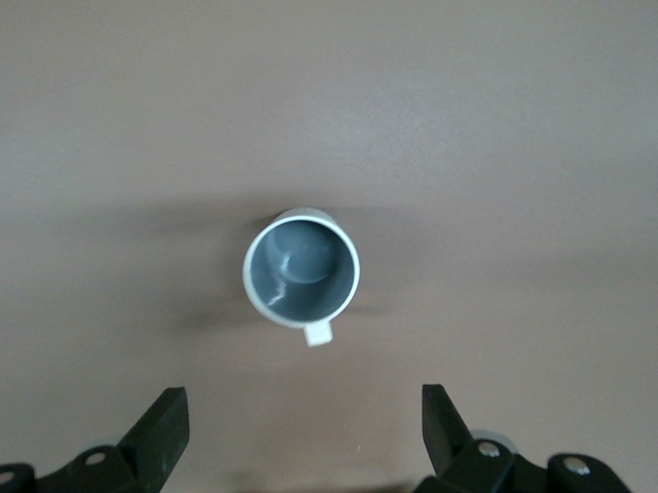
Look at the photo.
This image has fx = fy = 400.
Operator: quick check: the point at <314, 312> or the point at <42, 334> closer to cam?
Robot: The point at <314, 312> is closest.
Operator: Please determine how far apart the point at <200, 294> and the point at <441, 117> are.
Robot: My estimate is 0.282 meters.
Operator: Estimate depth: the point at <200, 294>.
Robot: Its depth is about 0.388 meters.
